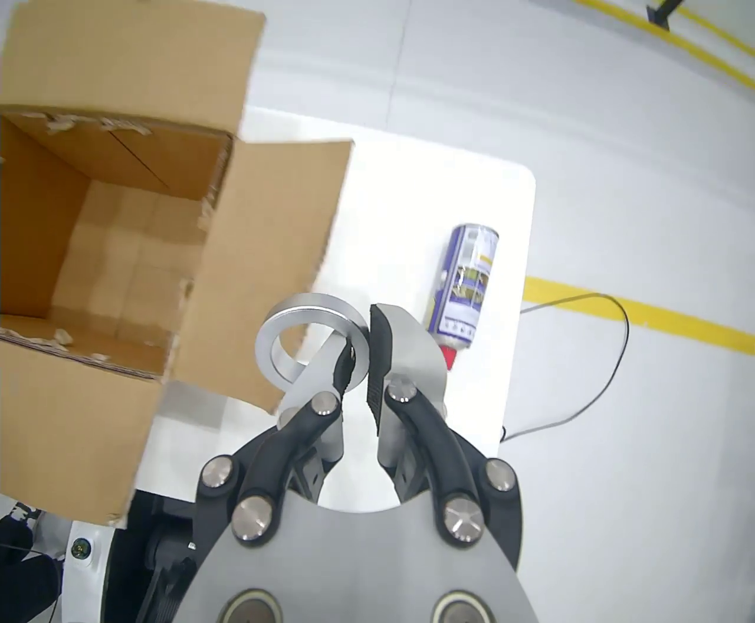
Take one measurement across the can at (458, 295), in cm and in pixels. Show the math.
Actual span ≈ 6.6 cm
Edges: (434, 289), (483, 301)
Span in the image = √((483 - 434)² + (301 - 289)²) = 50 px
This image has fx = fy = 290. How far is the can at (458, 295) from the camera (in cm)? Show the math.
Distance from the camera = focal length · actual span / span in the image = 290 · 6.6 / 50 = 38.3 cm
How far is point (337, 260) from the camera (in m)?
0.425
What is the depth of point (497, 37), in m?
1.272
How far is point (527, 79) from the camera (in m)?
1.251
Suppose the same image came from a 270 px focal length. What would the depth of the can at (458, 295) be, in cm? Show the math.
Distance from the camera = focal length · actual span / span in the image = 270 · 6.6 / 50 = 35.6 cm
